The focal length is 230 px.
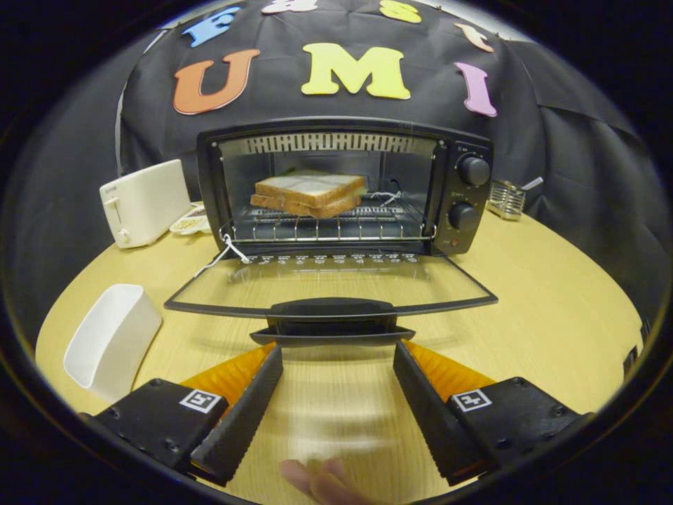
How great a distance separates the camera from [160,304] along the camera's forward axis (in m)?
0.196

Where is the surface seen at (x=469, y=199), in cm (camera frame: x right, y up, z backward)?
(15.4, 7.1, -22.3)

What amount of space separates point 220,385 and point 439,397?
0.103 m

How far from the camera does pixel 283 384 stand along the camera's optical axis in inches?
5.17

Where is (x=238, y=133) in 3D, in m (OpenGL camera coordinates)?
(-0.096, 0.133, -0.174)

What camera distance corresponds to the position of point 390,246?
266mm

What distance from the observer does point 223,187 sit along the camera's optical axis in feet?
0.701

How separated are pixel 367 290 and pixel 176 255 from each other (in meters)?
0.300

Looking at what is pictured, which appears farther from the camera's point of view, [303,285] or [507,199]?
[507,199]

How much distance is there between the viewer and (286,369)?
0.145 metres

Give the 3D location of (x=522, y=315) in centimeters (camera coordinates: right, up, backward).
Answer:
(21.5, -8.3, -18.2)

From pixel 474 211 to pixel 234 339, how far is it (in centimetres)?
29.3

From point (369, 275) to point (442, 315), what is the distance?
9.9 cm

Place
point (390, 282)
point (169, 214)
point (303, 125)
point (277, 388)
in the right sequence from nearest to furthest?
point (277, 388), point (303, 125), point (390, 282), point (169, 214)

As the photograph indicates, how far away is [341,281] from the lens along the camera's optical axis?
0.249 metres

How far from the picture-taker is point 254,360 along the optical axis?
0.114 meters

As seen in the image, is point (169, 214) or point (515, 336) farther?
point (169, 214)

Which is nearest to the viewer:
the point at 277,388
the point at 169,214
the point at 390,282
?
the point at 277,388

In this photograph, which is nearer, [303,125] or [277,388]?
[277,388]

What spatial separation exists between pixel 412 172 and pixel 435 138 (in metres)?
0.088

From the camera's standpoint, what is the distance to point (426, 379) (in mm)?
87

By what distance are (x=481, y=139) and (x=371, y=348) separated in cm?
27.0

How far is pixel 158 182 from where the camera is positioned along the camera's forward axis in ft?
1.021
